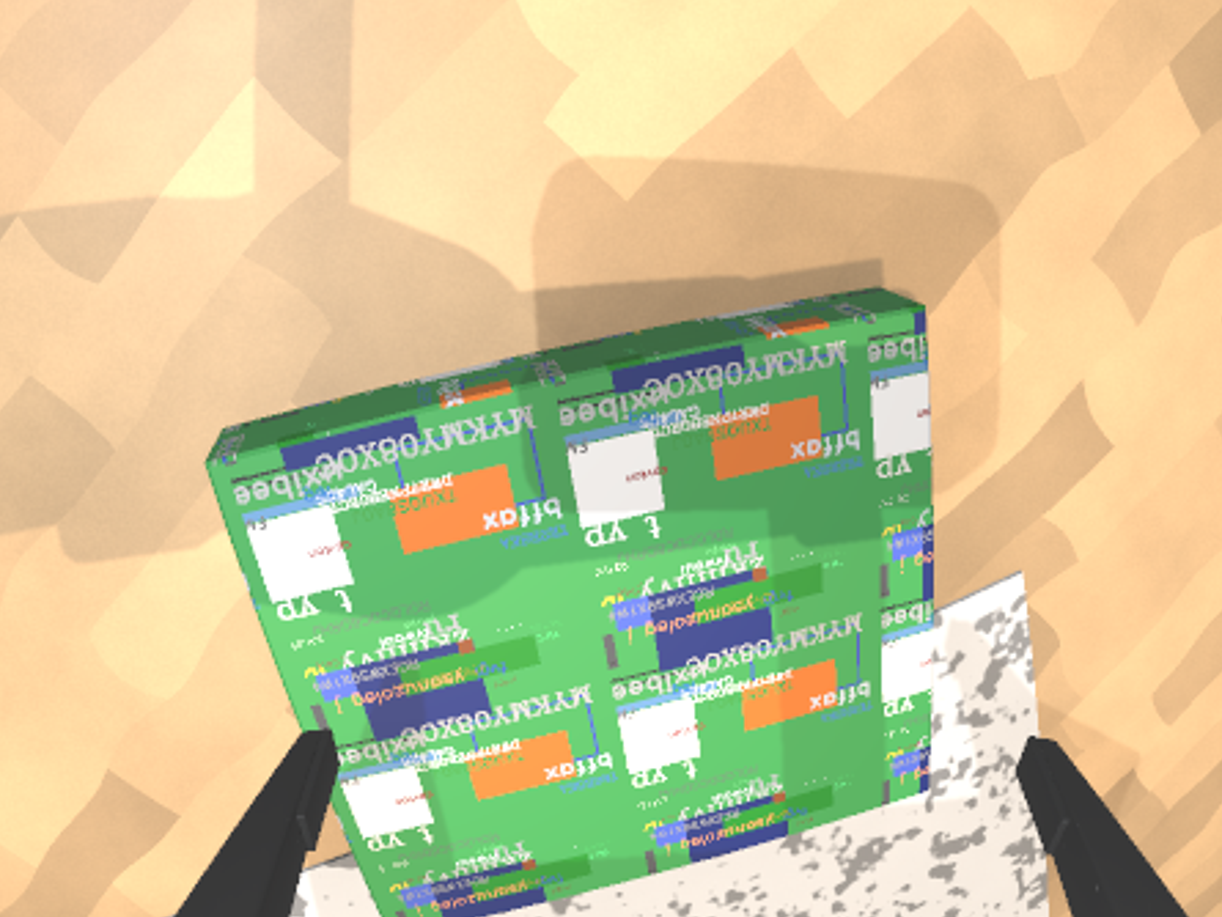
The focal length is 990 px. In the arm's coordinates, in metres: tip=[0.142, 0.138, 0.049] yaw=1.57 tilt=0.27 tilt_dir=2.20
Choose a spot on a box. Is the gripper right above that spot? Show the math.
Box: pixel (605, 599)
Going straight down, the gripper lands at: (606, 580)
Error right in the image ≈ 0.000 m
Error up in the image ≈ -0.004 m
Image right, in the arm's axes = (cos(yaw), sin(yaw)) = (cos(1.57), sin(1.57)) = (0.001, 1.000)
Image up, in the arm's axes = (-sin(yaw), cos(yaw)) = (-1.000, 0.001)
Move = error right × image right + error up × image up = 0.000 × (0.001, 1.000) + (-0.004) × (-1.000, 0.001) = (0.004, 0.000) m
Goal = tip + move = (0.142, 0.138) + (0.004, 0.000) = (0.146, 0.138) m
Distance to move = √(0.004² + 0.000²) = 0.004 m
Lined up (within 0.02 m)? 0.004 < 0.02, so yes
